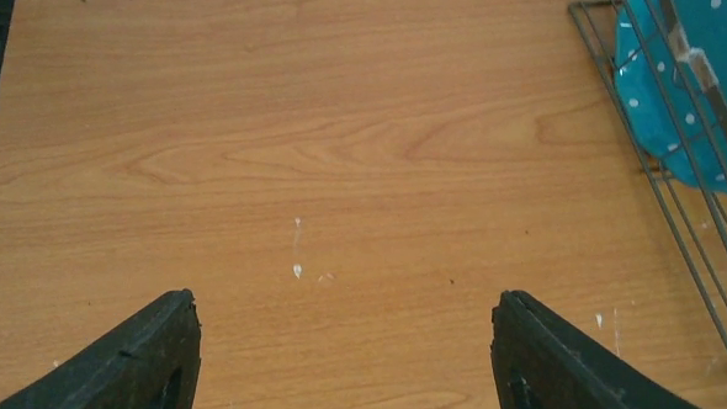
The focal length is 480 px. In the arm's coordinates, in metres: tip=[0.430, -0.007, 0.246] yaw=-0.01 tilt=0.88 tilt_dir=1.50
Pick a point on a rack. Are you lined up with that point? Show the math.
Rack: at (709, 266)
Going straight down, the gripper lands at: (323, 359)
Error right in the picture ≈ 0.274 m
Error up in the picture ≈ 0.059 m
Picture right, in the arm's axes = (cos(yaw), sin(yaw)) = (cos(-0.01), sin(-0.01)) = (1.000, -0.010)
Picture up, in the arm's axes = (-sin(yaw), cos(yaw)) = (0.010, 1.000)
Move = error right × picture right + error up × picture up = 0.274 × (1.000, -0.010) + 0.059 × (0.010, 1.000) = (0.275, 0.056) m
New position = tip + move = (0.430, -0.007) + (0.275, 0.056) = (0.705, 0.049) m
Length of the move = √(0.275² + 0.056²) = 0.281 m
Lined up (within 0.02 m)? 0.281 ≥ 0.02, so no
